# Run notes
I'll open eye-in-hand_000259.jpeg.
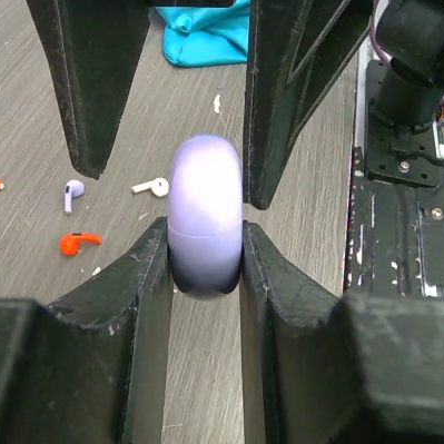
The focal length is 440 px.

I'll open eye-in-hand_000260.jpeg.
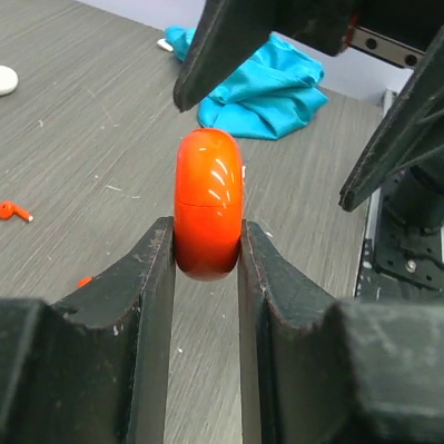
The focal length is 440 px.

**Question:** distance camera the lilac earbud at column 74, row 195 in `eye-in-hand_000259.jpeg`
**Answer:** Approx. 38.8 cm.

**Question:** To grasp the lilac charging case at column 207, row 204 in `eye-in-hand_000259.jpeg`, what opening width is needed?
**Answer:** Approx. 2.0 cm.

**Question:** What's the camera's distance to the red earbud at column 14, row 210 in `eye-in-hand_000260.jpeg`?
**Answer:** Approx. 41.1 cm.

